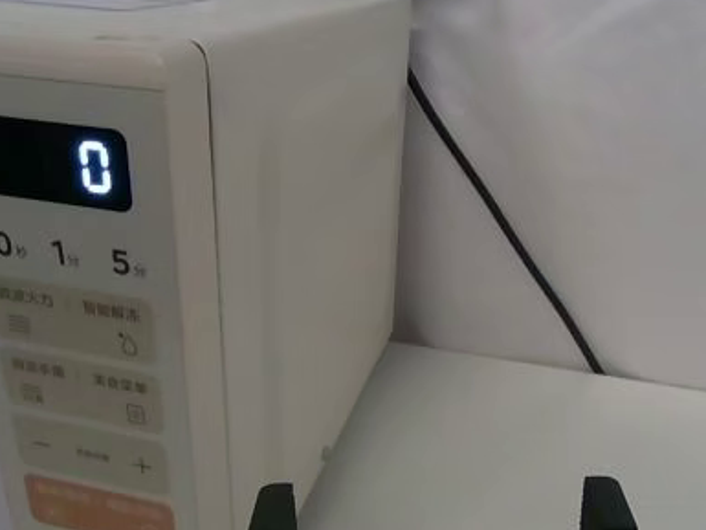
depth of the control strip @ (76, 389)
244 mm
Between the surface at (191, 131) and the surface at (413, 77), which is at greater depth?
the surface at (413, 77)
The surface at (252, 94) — depth?
236 mm
how far away is the surface at (76, 200) from the camera in this shot
214 mm
Quick check: how far is the surface at (252, 94) from the control strip @ (76, 389)?
112 mm
